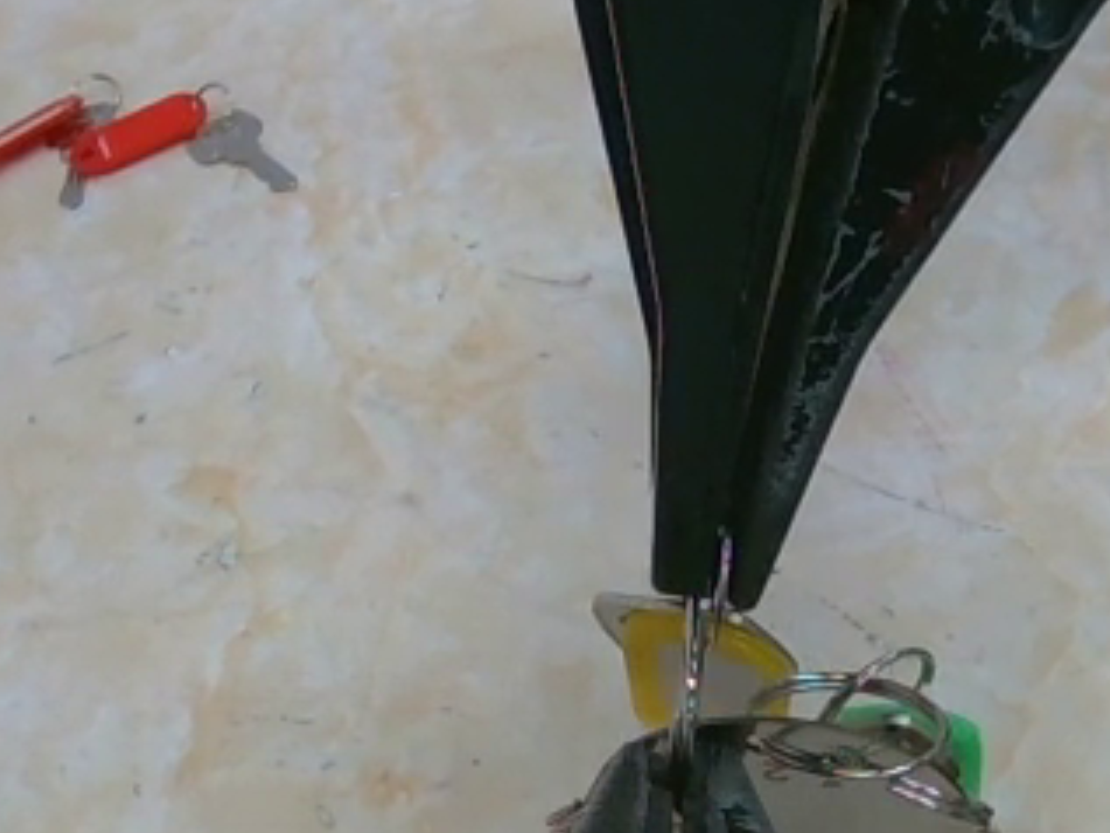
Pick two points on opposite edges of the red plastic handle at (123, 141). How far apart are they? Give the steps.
Actual size ~ 4.9 cm
Edges: (70, 165), (205, 106)
Apparent size = sqrt((205 - 70)**2 + (165 - 106)**2) = 147 px
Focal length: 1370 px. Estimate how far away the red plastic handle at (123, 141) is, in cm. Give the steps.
Depth = focal length * actual size / apparent size = 1370 * 4.9 / 147 = 45.7 cm
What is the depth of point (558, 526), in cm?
34.8
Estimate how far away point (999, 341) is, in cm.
35.9
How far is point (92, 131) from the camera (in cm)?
46.4
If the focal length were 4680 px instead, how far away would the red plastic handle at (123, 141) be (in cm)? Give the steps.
Depth = focal length * actual size / apparent size = 4680 * 4.9 / 147 = 156.0 cm
